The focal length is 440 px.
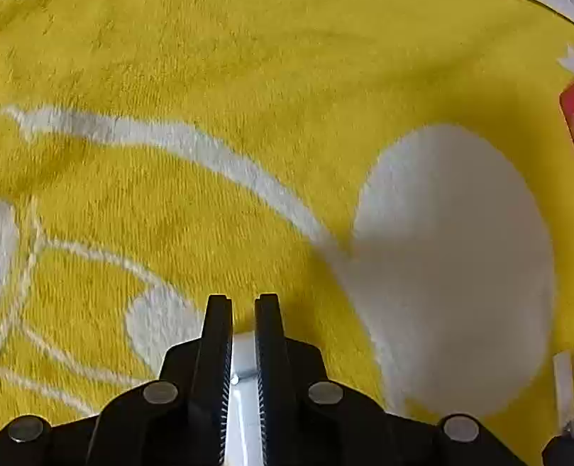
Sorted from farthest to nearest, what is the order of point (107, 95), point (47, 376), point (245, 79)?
point (245, 79)
point (107, 95)
point (47, 376)

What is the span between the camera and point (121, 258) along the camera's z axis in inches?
6.63

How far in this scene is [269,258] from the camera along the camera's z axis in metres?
0.186

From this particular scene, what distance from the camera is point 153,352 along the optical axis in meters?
0.162

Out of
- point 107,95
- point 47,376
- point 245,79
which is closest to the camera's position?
point 47,376

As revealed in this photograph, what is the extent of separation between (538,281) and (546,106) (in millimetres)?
136

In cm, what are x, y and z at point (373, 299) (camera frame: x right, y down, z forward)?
(3.9, 3.0, 19.3)

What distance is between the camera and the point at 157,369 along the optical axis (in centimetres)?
16.1

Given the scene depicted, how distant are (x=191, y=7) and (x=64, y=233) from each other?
142 mm

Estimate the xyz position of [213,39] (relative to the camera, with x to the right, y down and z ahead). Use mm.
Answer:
(-37, -102, 211)

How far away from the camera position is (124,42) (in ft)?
0.649

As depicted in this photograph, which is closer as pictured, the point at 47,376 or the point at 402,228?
the point at 47,376

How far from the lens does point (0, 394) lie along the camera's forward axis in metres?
0.139

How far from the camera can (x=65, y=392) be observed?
0.148m

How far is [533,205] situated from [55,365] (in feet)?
0.870

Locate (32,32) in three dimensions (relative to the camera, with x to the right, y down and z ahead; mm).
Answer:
(-134, -106, 185)

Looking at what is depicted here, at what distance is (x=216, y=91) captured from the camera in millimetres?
201

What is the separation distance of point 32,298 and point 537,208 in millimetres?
273

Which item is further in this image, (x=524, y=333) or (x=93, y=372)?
(x=524, y=333)

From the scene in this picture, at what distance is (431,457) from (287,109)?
0.174 metres

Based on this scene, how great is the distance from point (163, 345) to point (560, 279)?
22.4 centimetres

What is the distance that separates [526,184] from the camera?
0.240m

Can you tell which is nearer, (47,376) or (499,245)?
(47,376)
